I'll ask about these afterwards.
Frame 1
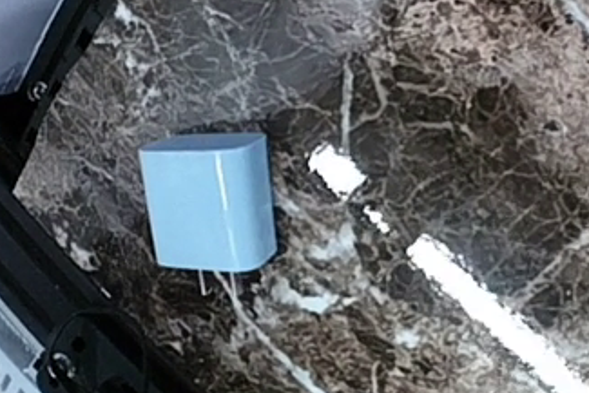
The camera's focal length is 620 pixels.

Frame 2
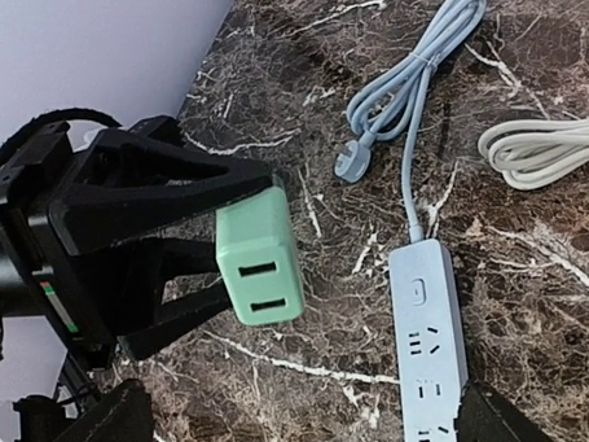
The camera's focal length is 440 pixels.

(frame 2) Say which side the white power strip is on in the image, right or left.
Right.

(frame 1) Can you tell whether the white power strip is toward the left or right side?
Left.

